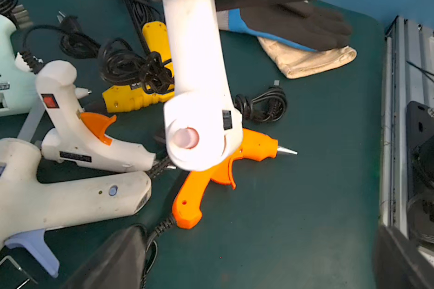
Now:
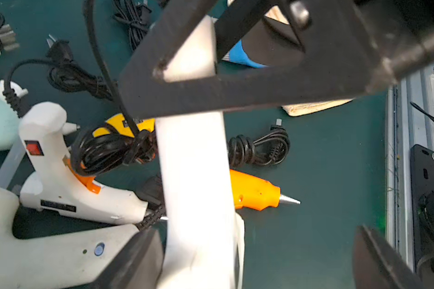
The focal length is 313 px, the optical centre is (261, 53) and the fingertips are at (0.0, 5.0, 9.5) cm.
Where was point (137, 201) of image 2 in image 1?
[145, 152]
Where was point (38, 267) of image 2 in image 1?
[60, 205]
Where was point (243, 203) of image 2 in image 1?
[244, 154]
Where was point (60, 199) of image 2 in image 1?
[77, 150]
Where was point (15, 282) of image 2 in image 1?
[42, 217]
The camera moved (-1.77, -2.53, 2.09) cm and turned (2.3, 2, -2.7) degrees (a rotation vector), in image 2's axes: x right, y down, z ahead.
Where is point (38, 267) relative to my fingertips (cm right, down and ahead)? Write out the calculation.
In image 1: (60, 205)
Lens distortion: small
Without the rotation = (60, 205) rotated by (-2.3, -2, 2.7) degrees = (32, 214)
Parallax in y = 214 − 267 = -53 px
Pixels from centre = 214 − 53 = 161 px
Depth = (focal length × move down − pixels from centre × move ahead) / parallax = (313 × (-2.53) − 161 × 2.09) / (-53) = (-791.89 − 336.49) / (-53) = -1128.38 / (-53) = 21.3 cm
Right of the camera ≈ -15.3 cm
Down from the camera ≈ 13.7 cm
Offset = (right, down, depth) − fingertips = (-15.3, 13.7, 21.3) − (0.0, 5.0, 9.5) = (-15.3, 8.7, 11.8) cm
Is that point where the fingertips would close? no
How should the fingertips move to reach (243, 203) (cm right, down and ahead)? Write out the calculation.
In image 1: (244, 154)
Lens distortion: small, but non-square pixels can throw off triangulation
Depth by eye ≈ 31.2 cm
Right of the camera ≈ -1.7 cm
Down from the camera ≈ 13.9 cm
Offset = (right, down, depth) − fingertips = (-1.7, 13.9, 31.2) − (0.0, 5.0, 9.5) = (-1.7, 8.9, 21.7) cm
Is that point where the fingertips would close? no
